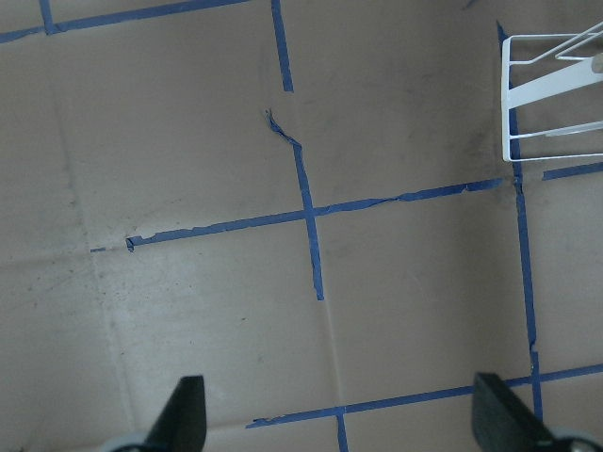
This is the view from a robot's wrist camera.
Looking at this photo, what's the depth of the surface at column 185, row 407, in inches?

about 4.9in

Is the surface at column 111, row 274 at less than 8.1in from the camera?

no

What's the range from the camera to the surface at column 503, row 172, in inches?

about 19.3in

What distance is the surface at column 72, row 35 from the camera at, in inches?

about 18.2in

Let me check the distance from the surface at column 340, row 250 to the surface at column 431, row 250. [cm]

about 10.4cm

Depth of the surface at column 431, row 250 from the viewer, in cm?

about 49.9cm

